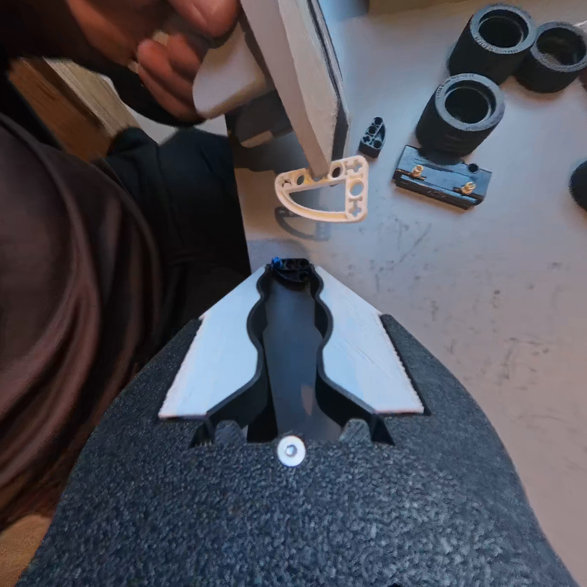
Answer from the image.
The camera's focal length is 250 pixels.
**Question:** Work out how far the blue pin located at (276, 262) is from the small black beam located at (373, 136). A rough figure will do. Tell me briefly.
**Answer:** ~107 mm

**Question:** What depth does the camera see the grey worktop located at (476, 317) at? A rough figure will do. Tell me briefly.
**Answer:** About 147 mm from the camera.

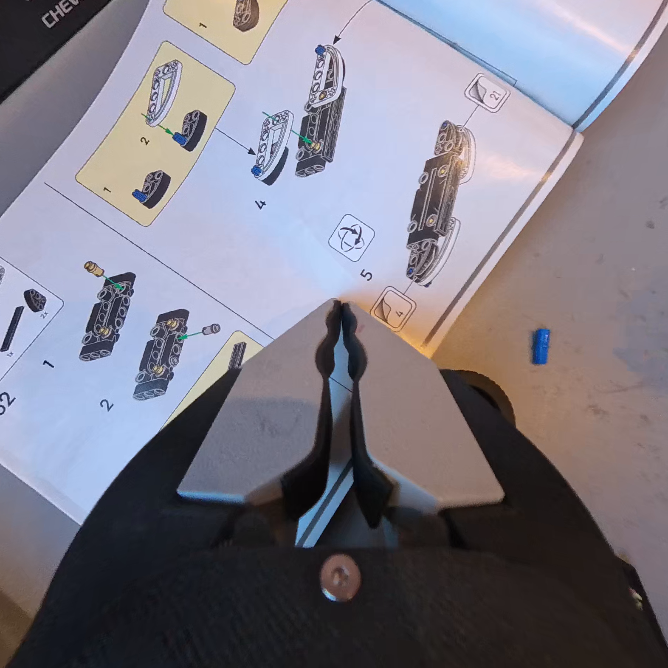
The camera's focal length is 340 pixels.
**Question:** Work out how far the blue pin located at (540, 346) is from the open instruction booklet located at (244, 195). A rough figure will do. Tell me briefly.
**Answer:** ~148 mm

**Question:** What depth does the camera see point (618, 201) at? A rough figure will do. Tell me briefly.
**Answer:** About 161 mm from the camera.

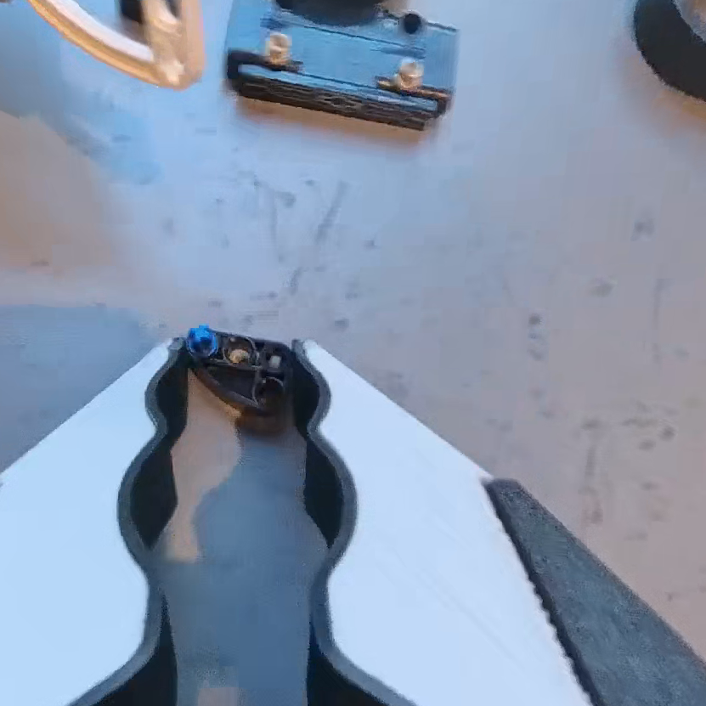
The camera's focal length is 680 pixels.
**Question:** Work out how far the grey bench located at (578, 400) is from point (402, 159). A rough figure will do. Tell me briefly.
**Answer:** ~73 mm

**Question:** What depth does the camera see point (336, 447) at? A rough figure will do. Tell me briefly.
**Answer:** About 104 mm from the camera.

